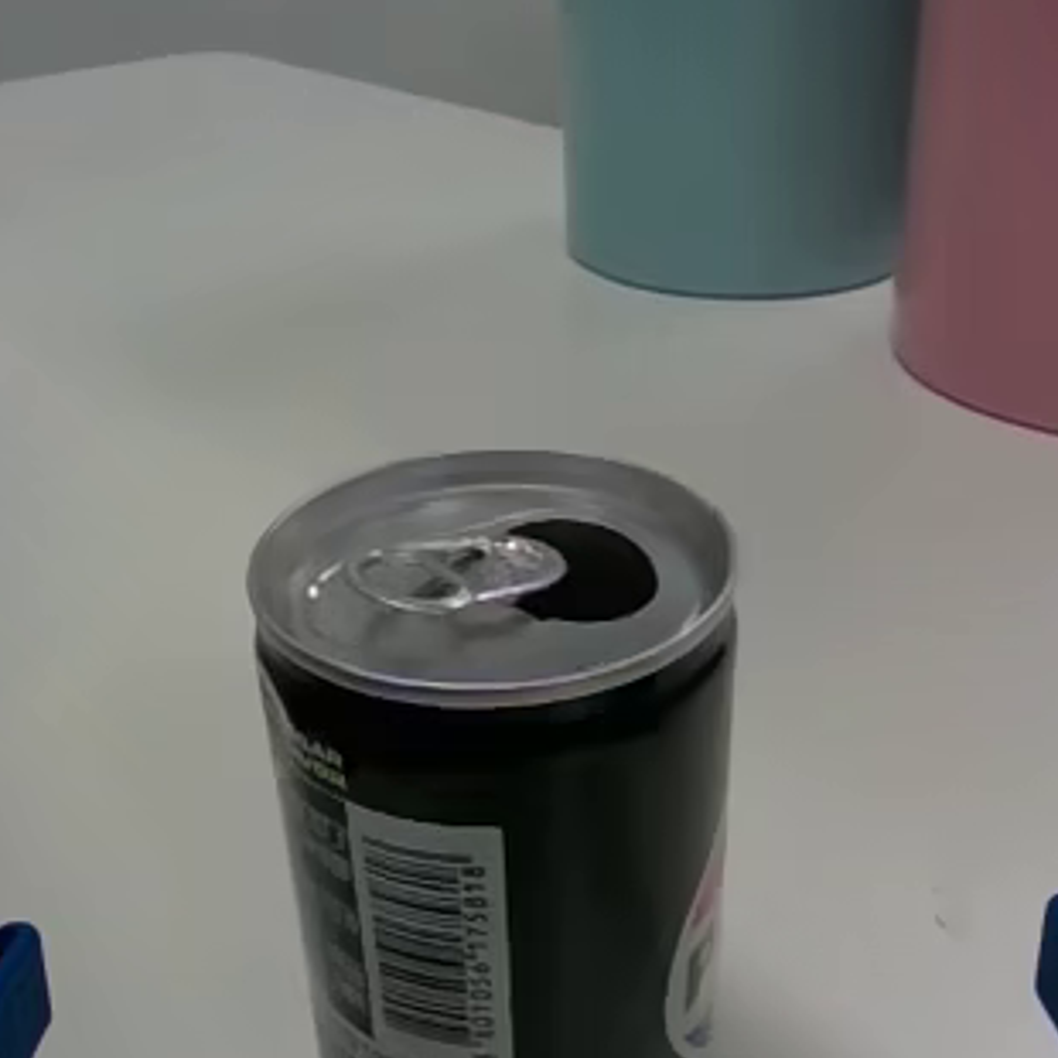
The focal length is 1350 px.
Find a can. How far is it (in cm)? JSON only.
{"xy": [499, 752], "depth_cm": 12.6}
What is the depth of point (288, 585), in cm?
14.1
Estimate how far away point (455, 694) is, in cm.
12.5
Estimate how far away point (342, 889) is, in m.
0.141
